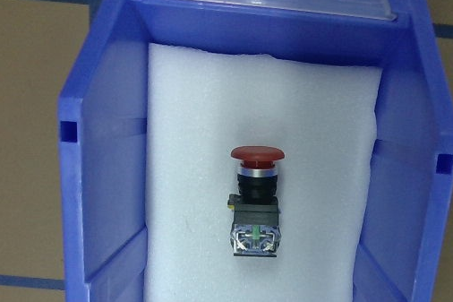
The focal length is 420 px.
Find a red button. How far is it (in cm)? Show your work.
Location: (256, 157)
Opposite edges: (233, 157), (284, 157)
Size in pixels = 284 - 233 = 51 px
True size ~ 3.6 cm
Depth = focal length * true size / size in pixels = 420 * 3.6 / 51 = 29.6 cm
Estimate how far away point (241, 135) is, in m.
0.32
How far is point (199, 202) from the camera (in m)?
0.33
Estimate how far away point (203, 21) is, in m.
0.27
